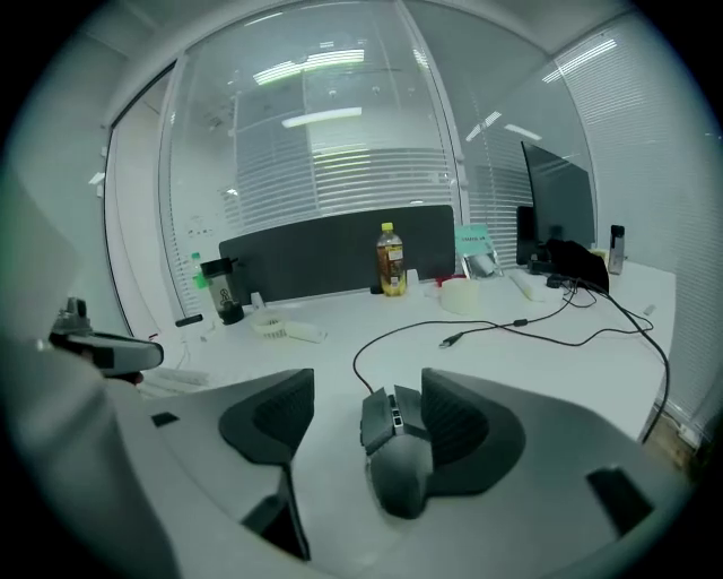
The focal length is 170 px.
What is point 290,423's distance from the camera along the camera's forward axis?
0.061m

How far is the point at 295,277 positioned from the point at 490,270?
2.136 ft

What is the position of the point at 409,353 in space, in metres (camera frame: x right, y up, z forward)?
(0.069, -0.100, 0.249)

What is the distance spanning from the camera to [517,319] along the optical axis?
268 mm

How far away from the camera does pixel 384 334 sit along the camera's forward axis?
31.1cm

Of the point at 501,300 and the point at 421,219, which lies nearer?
the point at 501,300

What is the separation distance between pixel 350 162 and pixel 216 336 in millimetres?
673

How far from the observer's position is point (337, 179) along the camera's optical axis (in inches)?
20.22

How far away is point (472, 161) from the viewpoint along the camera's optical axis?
0.480 metres

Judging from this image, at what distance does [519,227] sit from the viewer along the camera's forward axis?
0.518 metres

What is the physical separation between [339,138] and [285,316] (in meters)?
0.597

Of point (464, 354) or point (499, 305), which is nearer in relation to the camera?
point (464, 354)

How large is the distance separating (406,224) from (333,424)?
512 millimetres

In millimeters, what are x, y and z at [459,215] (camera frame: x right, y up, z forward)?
(335, 259, 534)

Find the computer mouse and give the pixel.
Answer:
[397, 459]

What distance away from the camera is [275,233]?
48.6cm

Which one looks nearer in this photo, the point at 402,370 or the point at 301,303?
the point at 402,370

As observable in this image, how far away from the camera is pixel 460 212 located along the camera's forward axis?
0.528 meters
